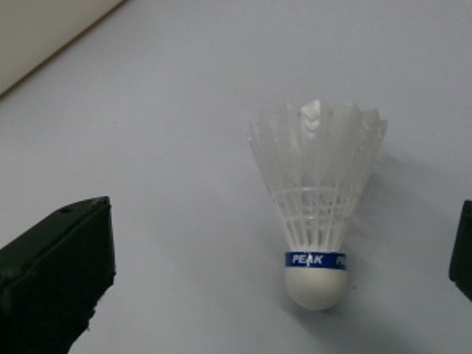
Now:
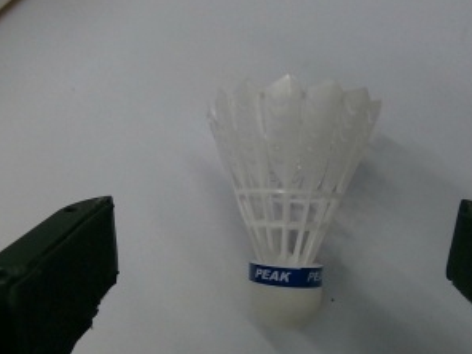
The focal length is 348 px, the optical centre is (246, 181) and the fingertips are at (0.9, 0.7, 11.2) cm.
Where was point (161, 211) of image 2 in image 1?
[200, 219]
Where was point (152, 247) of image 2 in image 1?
[193, 250]
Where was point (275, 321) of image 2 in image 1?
[309, 299]
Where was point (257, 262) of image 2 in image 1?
[293, 250]
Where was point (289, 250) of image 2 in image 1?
[320, 239]
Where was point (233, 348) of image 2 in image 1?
[271, 332]
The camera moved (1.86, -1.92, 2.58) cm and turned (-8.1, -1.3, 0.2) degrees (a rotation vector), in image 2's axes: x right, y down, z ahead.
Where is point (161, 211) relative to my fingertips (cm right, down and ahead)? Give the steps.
Same point in image 1: (200, 219)
Lens distortion: small
Corrected for the turn = (200, 219) rotated by (8.1, 1.3, -0.2) degrees = (208, 170)
Shift in x = 208 - 161 = 47 px
Pixels from centre = 208 - 246 = -38 px
Depth = (focal length × move right - pixels from centre × move ahead) / shift = (348 × 1.86 - (-38) × 2.58) / 47 = (647.28 - (-98.04)) / 47 = 745.32 / 47 = 15.9 cm
Right of the camera = (x - centre x) × depth / focal length = (161 - 246) × 15.9 / 348 = -3.9 cm
Down from the camera = (y - centre y) × depth / focal length = (211 - 181) × 15.9 / 348 = 1.4 cm
From the fingertips = (right, down, depth) - fingertips = (-3.9, 1.4, 15.9) - (0.9, 0.7, 11.2) = (-4.8, 0.7, 4.7) cm
Between the fingers? no
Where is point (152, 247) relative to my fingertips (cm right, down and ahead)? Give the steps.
Same point in image 1: (193, 250)
Lens distortion: small
Corrected for the turn = (193, 250) rotated by (8.1, 1.3, -0.2) degrees = (202, 200)
Shift in x = 202 - 152 = 50 px
Pixels from centre = 202 - 246 = -44 px
Depth = (focal length × move right - pixels from centre × move ahead) / shift = (348 × 1.86 - (-44) × 2.58) / 50 = (647.28 - (-113.52)) / 50 = 760.8 / 50 = 15.2 cm
Right of the camera = (x - centre x) × depth / focal length = (152 - 246) × 15.2 / 348 = -4.1 cm
Down from the camera = (y - centre y) × depth / focal length = (247 - 181) × 15.2 / 348 = 2.9 cm
From the fingertips = (right, down, depth) - fingertips = (-4.1, 2.9, 15.2) - (0.9, 0.7, 11.2) = (-5.0, 2.2, 4.0) cm
Between the fingers? no
